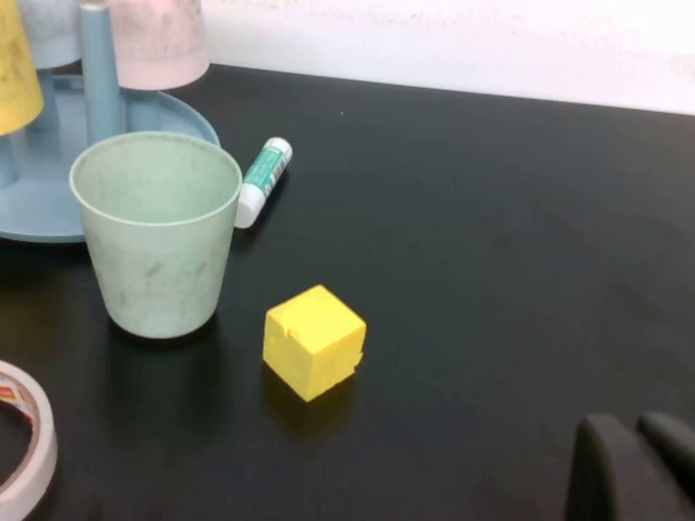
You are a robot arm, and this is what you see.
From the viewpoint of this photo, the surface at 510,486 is 0.374 metres away.
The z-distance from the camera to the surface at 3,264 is 0.429 metres.
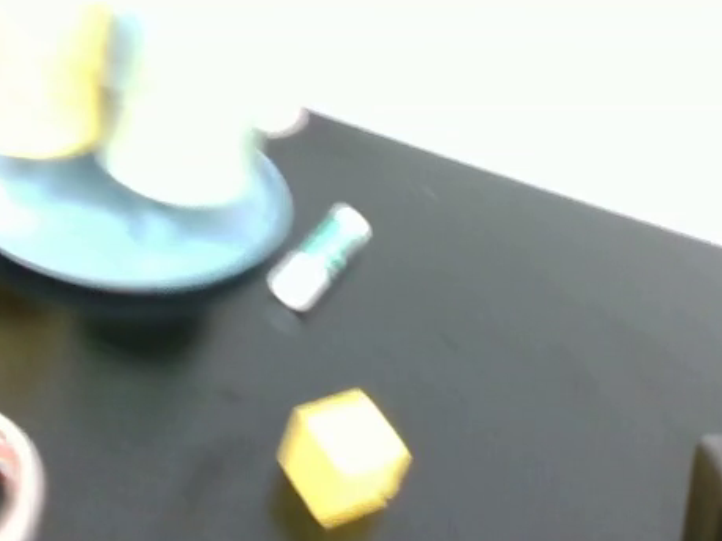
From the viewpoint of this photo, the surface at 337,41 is 0.723 metres away.
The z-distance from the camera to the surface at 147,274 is 0.516 metres.
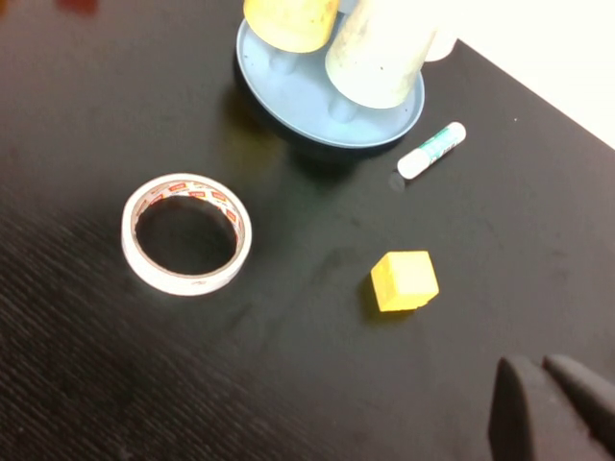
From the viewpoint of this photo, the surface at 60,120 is 0.453 metres away.
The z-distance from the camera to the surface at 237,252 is 0.437 metres.
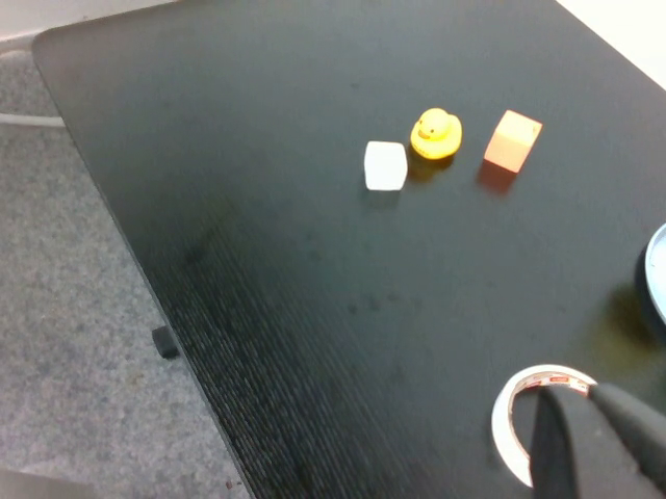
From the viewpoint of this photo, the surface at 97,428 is 1.084 metres away.
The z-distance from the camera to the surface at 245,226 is 0.529 metres.
